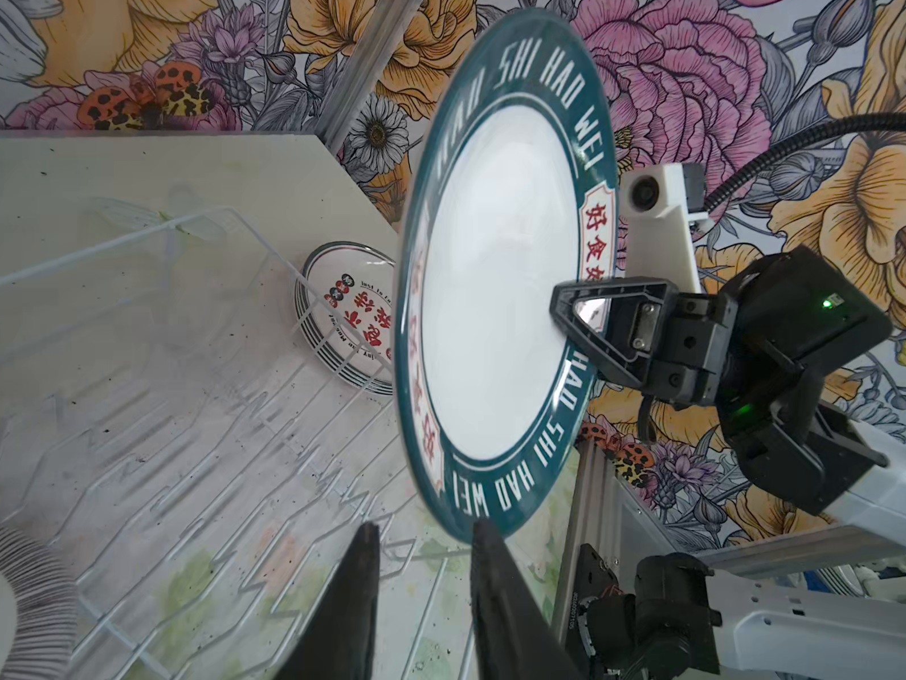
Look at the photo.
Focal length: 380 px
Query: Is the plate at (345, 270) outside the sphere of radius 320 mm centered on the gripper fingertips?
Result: Yes.
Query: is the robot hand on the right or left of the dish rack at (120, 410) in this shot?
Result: right
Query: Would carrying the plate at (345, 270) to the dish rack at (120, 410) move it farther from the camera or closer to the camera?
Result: closer
